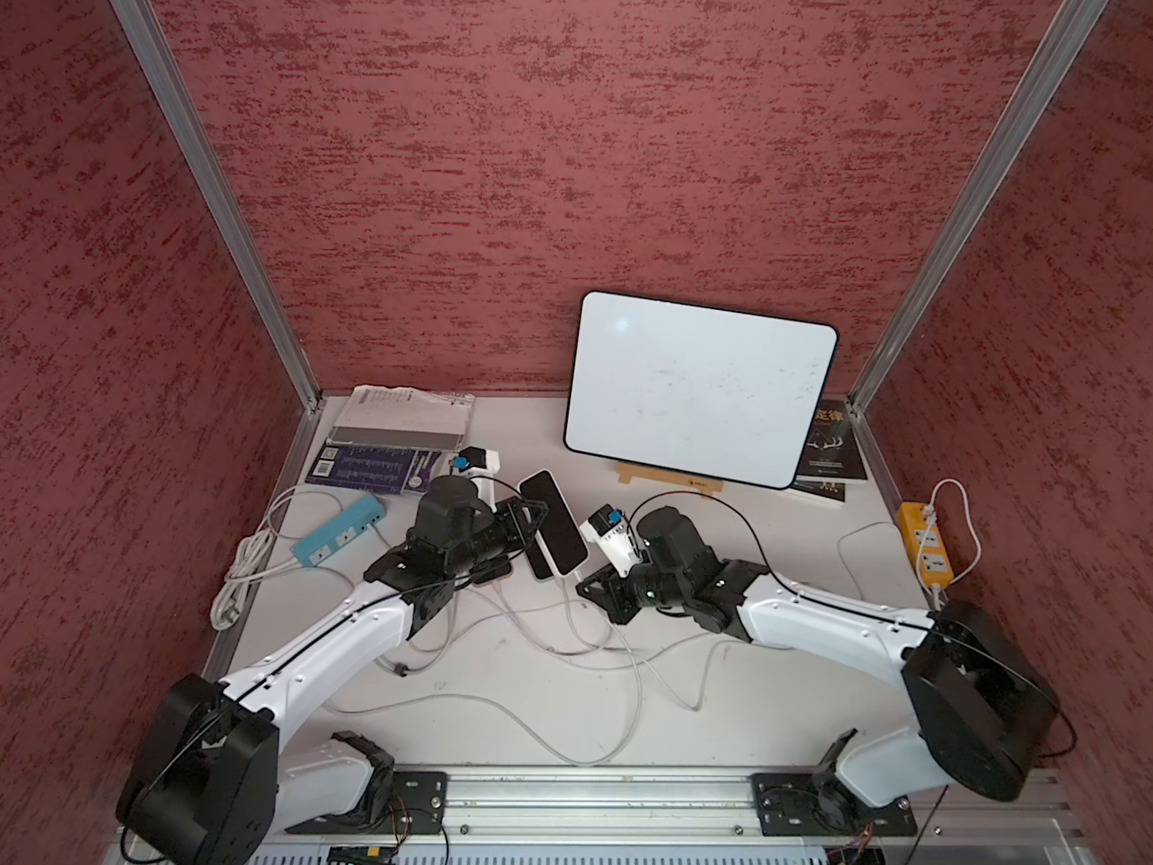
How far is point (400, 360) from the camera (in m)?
1.21
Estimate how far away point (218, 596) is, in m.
0.93
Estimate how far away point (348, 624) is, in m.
0.53
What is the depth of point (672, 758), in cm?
79.2
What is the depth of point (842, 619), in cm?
52.7
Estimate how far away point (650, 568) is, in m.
0.74
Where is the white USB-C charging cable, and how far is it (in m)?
(633, 731), 0.799 m
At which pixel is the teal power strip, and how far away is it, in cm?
(310, 550), 95.1 cm
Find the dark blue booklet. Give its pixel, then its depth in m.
(395, 469), 1.069 m
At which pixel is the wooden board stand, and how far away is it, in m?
(707, 487), 1.032 m
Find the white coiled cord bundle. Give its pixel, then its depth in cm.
(222, 612), 91.6 cm
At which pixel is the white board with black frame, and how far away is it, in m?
(736, 396), 0.969 m
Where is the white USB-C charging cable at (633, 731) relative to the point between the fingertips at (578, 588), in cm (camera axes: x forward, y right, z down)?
-4.1, 7.5, 19.0
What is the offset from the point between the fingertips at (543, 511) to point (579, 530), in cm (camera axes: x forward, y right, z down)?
-3.0, 5.0, 2.3
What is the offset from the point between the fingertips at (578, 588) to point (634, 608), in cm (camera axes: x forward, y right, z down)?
-7.3, 7.3, 0.9
